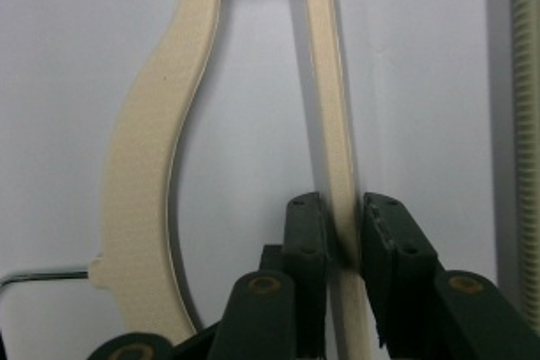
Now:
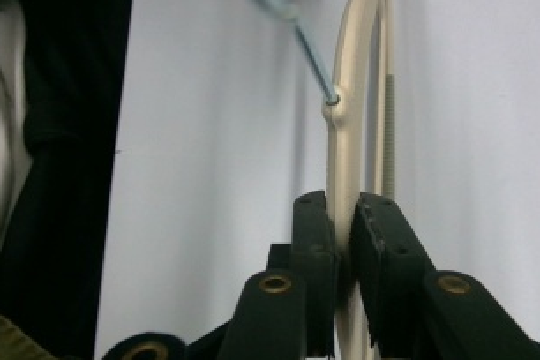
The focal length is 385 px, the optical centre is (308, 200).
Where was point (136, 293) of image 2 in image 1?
[54, 332]
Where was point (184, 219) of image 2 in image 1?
[100, 202]
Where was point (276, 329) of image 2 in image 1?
on the gripper
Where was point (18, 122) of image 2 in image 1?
out of view
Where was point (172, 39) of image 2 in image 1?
out of view
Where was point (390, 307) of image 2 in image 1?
on the gripper
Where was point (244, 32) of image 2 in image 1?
out of view
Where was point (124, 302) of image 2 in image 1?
[39, 347]
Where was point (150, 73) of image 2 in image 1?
out of view
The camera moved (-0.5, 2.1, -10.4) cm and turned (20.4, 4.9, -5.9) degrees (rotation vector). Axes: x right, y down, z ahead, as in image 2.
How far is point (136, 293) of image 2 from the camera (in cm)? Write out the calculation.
In image 1: (54, 332)
Lens distortion: small
Without the rotation = (54, 332) rotated by (-20.4, -4.9, 5.9) degrees = (-84, 493)
Shift in x = -84 - 136 = -220 px
Pixels from centre = -84 - 308 = -392 px
Depth = (focal length * move right - pixels from centre * move ahead) / shift = (385 * (-0.5) - (-392) * (-10.4)) / (-220) = (-192.5 - 4076.8) / (-220) = -4269.3 / (-220) = 19.4 cm
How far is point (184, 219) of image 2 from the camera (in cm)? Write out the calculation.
In image 1: (100, 202)
Lens distortion: small
Without the rotation = (100, 202) rotated by (-20.4, -4.9, 5.9) degrees = (34, 323)
Shift in x = 34 - 184 = -150 px
Pixels from centre = 34 - 308 = -274 px
Depth = (focal length * move right - pixels from centre * move ahead) / shift = (385 * (-0.5) - (-274) * (-10.4)) / (-150) = (-192.5 - 2849.6) / (-150) = -3042.1 / (-150) = 20.3 cm
